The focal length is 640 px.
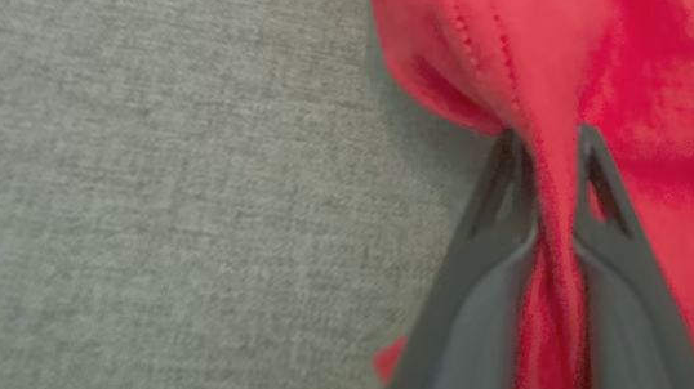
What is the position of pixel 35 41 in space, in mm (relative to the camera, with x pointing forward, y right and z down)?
(133, -56, -29)

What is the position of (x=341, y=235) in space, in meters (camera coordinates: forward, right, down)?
(0.123, -0.001, 0.007)

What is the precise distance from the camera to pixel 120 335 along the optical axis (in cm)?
11.7

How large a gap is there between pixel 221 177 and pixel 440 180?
0.132 ft

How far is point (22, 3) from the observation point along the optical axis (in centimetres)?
13.5

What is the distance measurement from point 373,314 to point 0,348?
5.6cm

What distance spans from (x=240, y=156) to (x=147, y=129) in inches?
0.67

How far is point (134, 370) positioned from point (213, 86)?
0.05 m

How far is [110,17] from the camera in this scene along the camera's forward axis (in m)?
0.14

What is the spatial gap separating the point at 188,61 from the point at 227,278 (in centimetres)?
4.4

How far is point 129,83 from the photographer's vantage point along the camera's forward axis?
13.1 centimetres

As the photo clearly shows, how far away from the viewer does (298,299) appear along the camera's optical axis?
11.9 cm

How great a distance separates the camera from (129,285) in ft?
0.39

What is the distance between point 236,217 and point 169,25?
1.67 inches

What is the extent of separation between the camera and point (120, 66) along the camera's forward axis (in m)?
0.13

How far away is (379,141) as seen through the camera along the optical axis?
12.9 centimetres

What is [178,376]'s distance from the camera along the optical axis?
115 millimetres

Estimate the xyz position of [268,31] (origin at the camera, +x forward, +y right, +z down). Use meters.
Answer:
(0.136, -0.016, -0.034)
